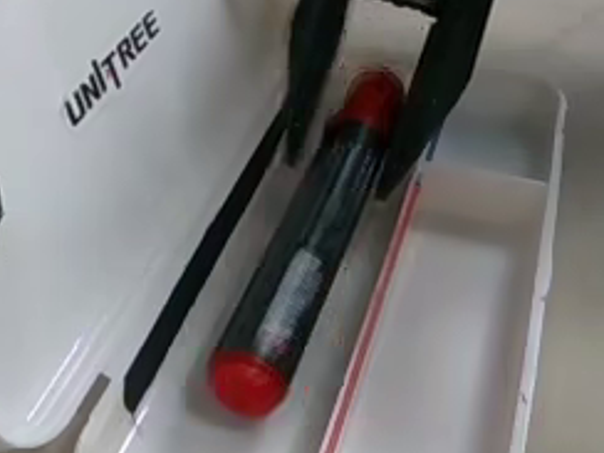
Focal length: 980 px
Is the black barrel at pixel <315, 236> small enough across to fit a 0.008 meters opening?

no

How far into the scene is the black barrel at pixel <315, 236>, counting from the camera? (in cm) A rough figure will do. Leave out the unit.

25

